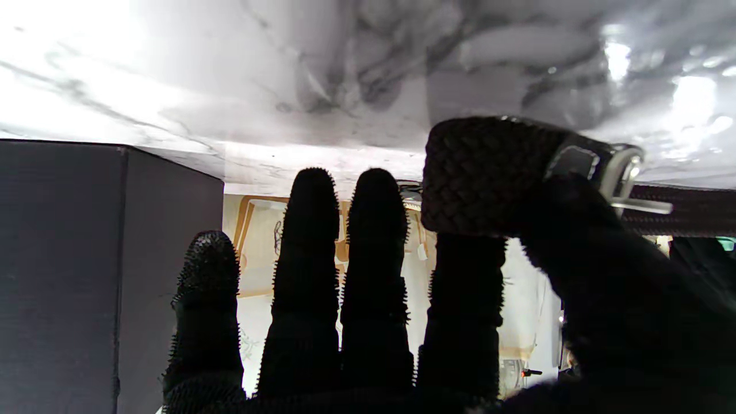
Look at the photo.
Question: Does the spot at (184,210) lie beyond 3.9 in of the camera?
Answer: Yes.

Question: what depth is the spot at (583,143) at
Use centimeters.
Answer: 9.8 cm.

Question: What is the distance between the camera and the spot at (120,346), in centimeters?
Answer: 14.2 cm.

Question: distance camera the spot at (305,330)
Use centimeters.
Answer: 8.7 cm.

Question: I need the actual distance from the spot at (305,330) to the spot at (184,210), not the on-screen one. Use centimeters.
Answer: 15.6 cm.

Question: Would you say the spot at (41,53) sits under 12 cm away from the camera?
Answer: Yes.

